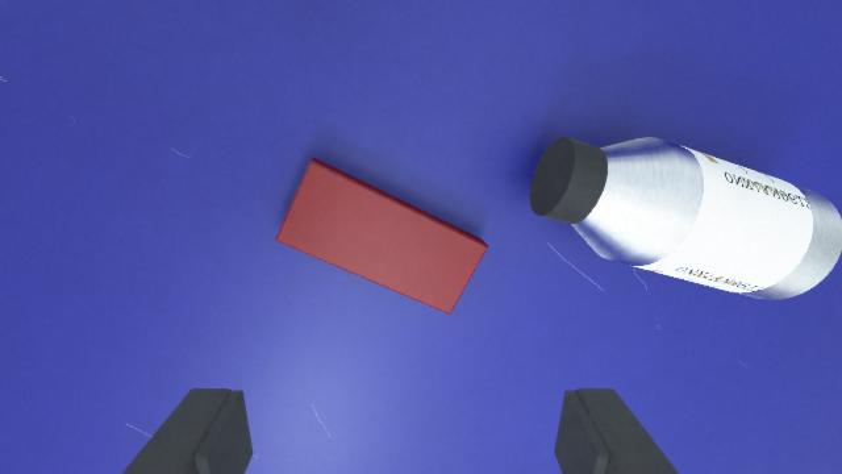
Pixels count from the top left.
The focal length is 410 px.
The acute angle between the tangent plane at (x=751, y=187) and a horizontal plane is 42 degrees.
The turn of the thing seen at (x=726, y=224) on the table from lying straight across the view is 16 degrees.
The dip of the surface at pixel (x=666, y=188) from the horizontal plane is 33 degrees.
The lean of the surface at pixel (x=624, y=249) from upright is 35 degrees.
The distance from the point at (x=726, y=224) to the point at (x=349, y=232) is 13.4 centimeters.
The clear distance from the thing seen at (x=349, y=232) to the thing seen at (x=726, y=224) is 2.3 centimeters.
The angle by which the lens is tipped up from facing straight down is 18 degrees.
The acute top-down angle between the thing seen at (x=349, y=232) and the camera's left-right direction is 27 degrees.
